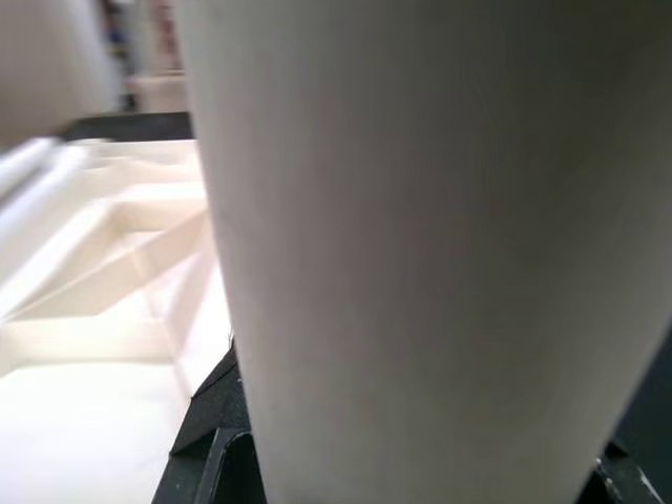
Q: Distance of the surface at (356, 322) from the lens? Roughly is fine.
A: It's about 5 cm away.
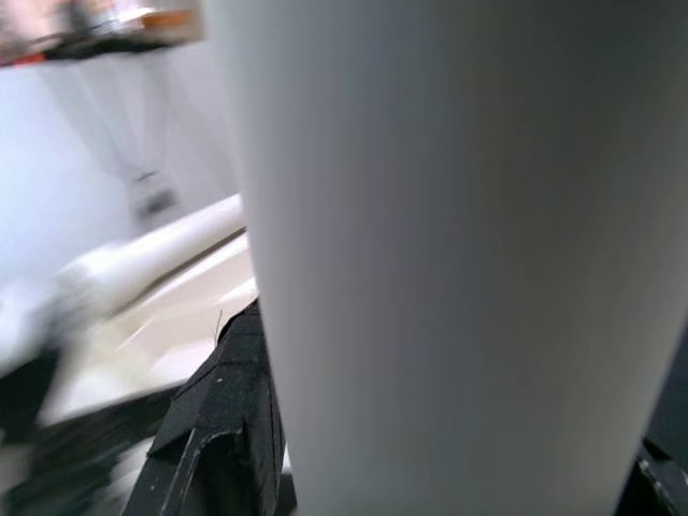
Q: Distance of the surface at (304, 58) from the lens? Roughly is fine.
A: It's about 4 cm away.
